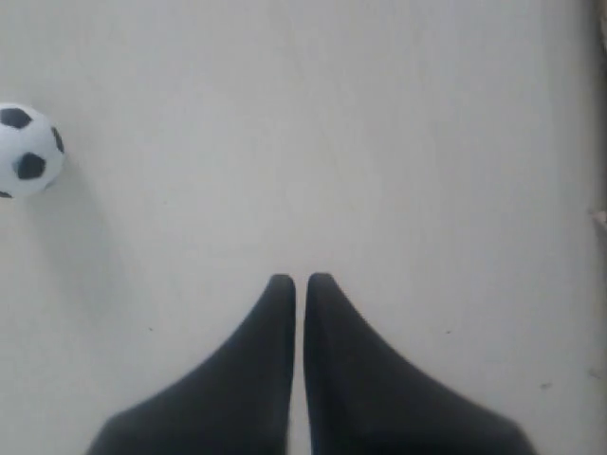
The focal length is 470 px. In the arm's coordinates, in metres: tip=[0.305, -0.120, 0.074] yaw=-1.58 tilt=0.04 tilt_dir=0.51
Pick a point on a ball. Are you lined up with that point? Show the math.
Ball: pixel (32, 154)
Going straight down, the gripper lands at: (309, 212)
Error right in the picture ≈ -0.098 m
Error up in the picture ≈ 0.032 m
Picture right, in the arm's axes = (cos(yaw), sin(yaw)) = (cos(-1.58), sin(-1.58)) = (-0.009, -1.000)
Picture up, in the arm's axes = (-sin(yaw), cos(yaw)) = (1.000, -0.009)
Move = error right × picture right + error up × picture up = -0.098 × (-0.009, -1.000) + 0.032 × (1.000, -0.009) = (0.033, 0.098) m
Target = tip + move = (0.305, -0.120) + (0.033, 0.098) = (0.338, -0.022) m
Length of the move = √(0.033² + 0.098²) = 0.103 m
Lined up (within 0.02 m)? 0.103 ≥ 0.02, so no
